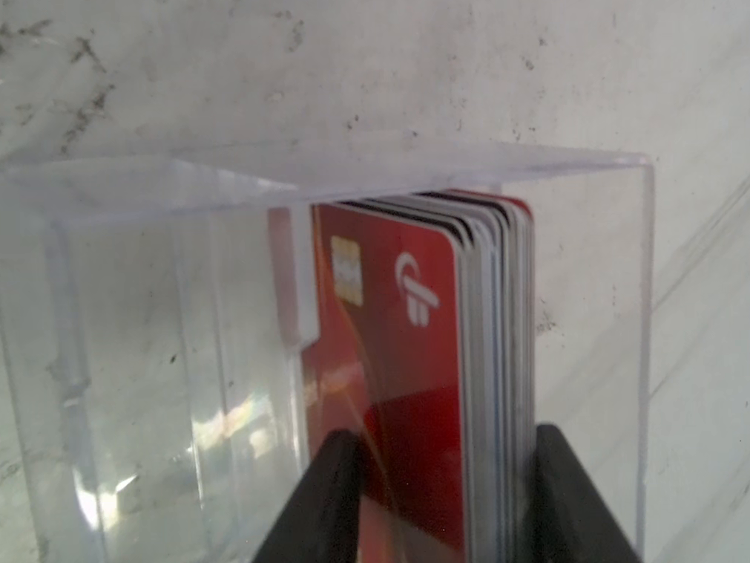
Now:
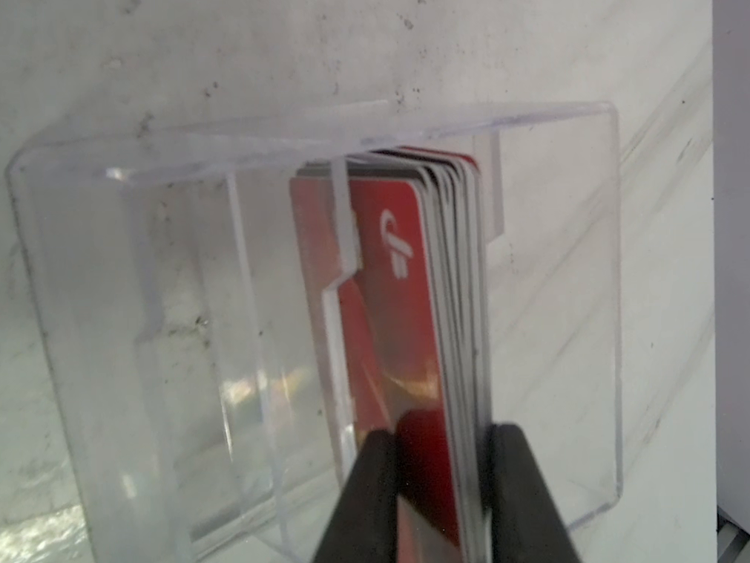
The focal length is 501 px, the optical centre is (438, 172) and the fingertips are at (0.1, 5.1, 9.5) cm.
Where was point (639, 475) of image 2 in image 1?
[722, 544]
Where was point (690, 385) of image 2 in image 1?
out of view
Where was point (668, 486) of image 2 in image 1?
out of view
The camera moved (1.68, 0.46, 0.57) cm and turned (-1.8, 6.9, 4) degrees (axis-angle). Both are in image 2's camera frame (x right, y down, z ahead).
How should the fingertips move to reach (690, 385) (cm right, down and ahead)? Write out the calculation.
Same point in image 1: out of view, so can't triangulate
Depth ≈ 29.5 cm
Right of the camera ≈ 14.9 cm
Down from the camera ≈ 11.7 cm
Offset = (right, down, depth) − fingertips = (14.9, 11.7, 29.5) − (0.1, 5.1, 9.5) = (14.8, 6.6, 20.0) cm
Is that point where the fingertips would close? no
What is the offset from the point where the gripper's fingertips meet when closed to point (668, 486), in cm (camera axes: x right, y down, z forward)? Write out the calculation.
Same point in image 1: out of view, so can't triangulate
Depth ≈ 29.1 cm
Right of the camera ≈ 13.4 cm
Down from the camera ≈ 17.1 cm
Offset = (right, down, depth) − fingertips = (13.4, 17.1, 29.1) − (0.1, 5.1, 9.5) = (13.3, 12.0, 19.6) cm
Is that point where the fingertips would close? no
